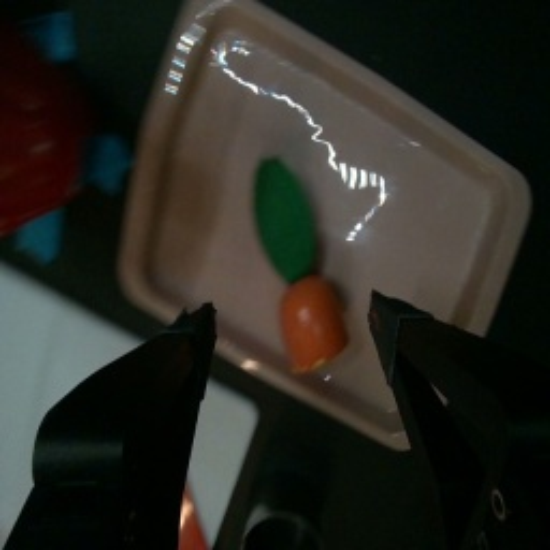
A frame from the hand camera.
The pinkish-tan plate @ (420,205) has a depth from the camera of 20 cm.
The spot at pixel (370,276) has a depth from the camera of 21 cm.
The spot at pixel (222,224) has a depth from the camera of 21 cm.
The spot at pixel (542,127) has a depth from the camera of 19 cm.
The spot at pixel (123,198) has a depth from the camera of 21 cm.
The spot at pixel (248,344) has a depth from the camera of 21 cm.
